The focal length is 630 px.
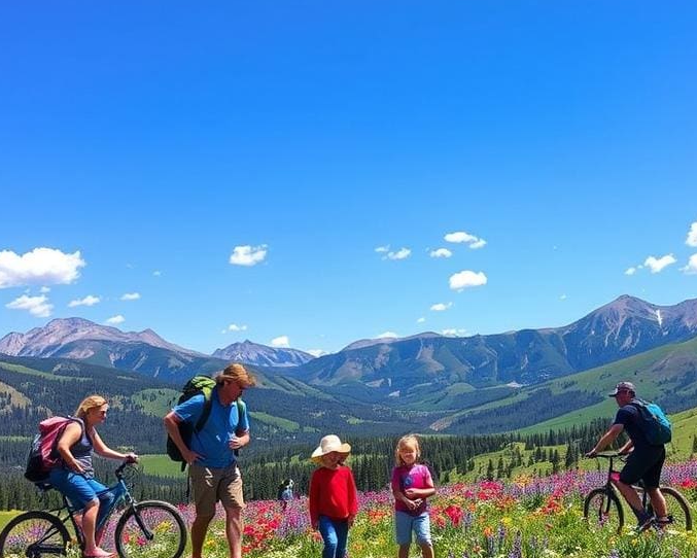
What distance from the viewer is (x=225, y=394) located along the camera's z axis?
10.1m

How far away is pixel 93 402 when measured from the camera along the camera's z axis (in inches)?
438

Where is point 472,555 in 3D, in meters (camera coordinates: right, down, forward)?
(1.79, 4.03, 8.87)

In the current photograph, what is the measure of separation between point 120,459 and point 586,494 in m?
10.1

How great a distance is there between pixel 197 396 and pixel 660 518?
313 inches

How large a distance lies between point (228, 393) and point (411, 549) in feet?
16.1

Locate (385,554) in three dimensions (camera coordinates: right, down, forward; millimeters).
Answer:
(702, 5179, 11583)

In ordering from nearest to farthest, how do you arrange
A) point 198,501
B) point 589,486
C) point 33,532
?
point 198,501 → point 33,532 → point 589,486

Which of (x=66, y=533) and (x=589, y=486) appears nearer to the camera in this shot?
(x=66, y=533)

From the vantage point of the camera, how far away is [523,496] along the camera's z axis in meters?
16.0

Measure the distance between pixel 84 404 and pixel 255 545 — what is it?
14.3 feet

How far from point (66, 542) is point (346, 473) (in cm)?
565

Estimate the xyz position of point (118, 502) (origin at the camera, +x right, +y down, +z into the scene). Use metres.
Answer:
(-4.06, 4.02, 11.49)

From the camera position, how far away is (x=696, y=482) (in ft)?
49.6

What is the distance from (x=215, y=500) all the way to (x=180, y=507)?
11128 millimetres

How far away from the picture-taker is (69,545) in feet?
37.8

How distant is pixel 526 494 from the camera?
16.1 meters

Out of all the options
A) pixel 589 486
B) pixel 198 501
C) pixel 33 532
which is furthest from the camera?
pixel 589 486

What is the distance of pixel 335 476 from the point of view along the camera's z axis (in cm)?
940

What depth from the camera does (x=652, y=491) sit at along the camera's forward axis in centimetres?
1036

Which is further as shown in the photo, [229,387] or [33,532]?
[33,532]

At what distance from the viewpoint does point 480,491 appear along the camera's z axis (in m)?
18.3

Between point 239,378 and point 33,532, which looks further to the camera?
point 33,532
